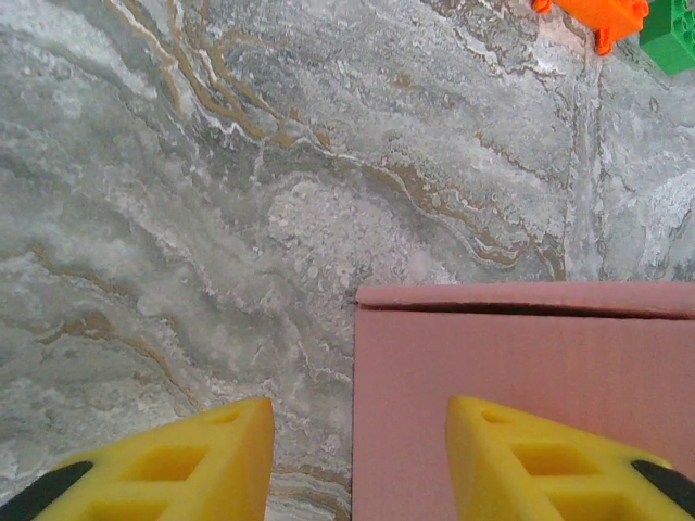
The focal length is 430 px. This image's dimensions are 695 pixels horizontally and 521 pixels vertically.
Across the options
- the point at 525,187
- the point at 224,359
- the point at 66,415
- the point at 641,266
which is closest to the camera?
the point at 66,415

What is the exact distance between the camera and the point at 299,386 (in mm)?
138

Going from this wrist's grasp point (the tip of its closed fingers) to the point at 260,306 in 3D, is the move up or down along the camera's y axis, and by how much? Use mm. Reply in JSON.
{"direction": "up", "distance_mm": 21}

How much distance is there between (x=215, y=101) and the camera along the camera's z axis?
0.13 metres

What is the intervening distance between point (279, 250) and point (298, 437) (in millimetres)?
61

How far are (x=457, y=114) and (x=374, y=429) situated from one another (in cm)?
13.5

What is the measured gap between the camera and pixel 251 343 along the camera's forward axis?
13.0 cm

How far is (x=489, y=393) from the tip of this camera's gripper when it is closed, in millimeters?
32

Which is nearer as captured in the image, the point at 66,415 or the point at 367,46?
the point at 66,415

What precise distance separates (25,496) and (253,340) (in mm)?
76

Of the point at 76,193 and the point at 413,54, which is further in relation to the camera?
the point at 413,54

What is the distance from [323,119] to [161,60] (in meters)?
0.05

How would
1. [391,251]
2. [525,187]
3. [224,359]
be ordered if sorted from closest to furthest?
1. [224,359]
2. [391,251]
3. [525,187]

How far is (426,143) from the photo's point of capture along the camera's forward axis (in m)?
0.18

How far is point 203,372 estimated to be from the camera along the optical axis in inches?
4.80

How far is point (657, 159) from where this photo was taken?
0.30m

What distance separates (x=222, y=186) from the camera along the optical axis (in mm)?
128

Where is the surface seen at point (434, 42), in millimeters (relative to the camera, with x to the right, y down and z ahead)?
(35, -94, 183)

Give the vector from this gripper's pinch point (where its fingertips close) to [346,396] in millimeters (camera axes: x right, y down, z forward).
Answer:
(-3, 12, 54)

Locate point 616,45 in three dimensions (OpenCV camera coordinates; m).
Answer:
(0.173, -0.142, 0.276)

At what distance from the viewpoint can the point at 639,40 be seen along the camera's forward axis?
0.971 feet

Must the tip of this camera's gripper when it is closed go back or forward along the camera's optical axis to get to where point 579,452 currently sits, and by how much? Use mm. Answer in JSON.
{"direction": "back", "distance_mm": 26}

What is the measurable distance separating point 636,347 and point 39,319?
131mm

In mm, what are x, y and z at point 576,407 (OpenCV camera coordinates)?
(45, 29, 85)

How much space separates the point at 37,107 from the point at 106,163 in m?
0.02

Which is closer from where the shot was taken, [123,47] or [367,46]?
[123,47]

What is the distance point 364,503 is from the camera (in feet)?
0.46
